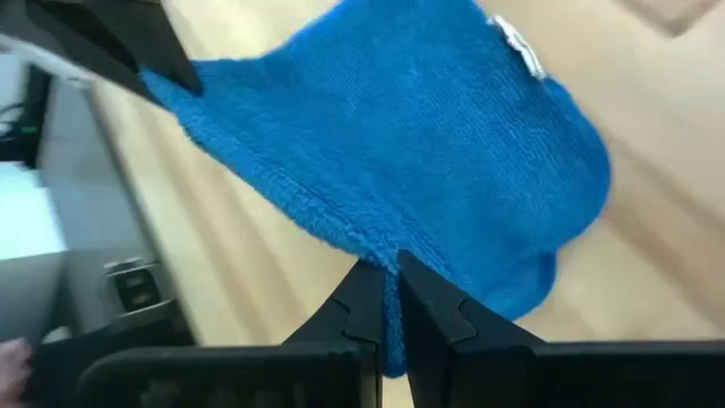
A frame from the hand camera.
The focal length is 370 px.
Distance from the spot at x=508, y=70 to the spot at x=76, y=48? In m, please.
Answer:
approx. 0.158 m
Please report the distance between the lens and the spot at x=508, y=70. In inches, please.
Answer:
approx. 5.7 in
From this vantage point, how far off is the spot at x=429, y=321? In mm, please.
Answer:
approx. 71 mm
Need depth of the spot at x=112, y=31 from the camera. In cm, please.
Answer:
approx. 12.4 cm
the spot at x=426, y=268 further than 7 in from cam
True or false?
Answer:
false
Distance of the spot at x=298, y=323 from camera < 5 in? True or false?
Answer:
false
